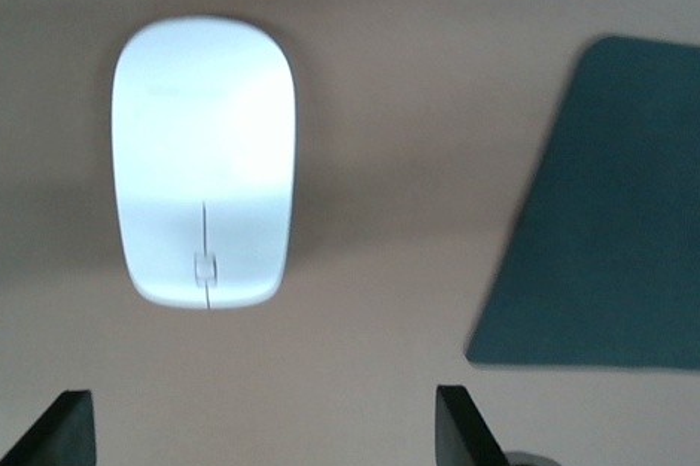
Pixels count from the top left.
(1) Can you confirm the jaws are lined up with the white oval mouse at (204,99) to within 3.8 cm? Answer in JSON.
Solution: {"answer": false}
